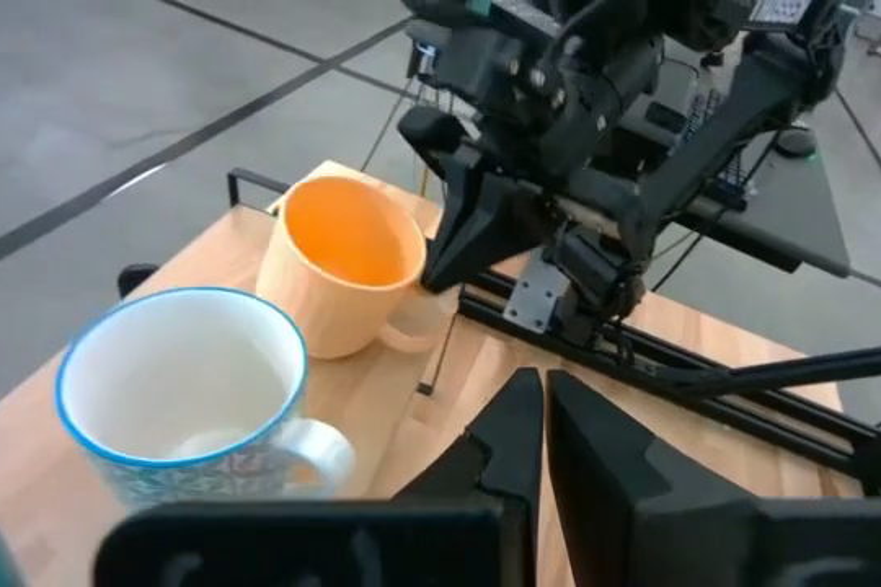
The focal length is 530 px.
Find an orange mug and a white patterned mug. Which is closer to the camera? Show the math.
Orange mug: pixel (345, 261), depth ~ 34.5 cm
White patterned mug: pixel (181, 380), depth ~ 22.9 cm
Comparison: 22.9 < 34.5
Closer to the camera: white patterned mug
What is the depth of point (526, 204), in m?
0.298
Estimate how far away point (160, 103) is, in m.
2.246
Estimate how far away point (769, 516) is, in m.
0.035
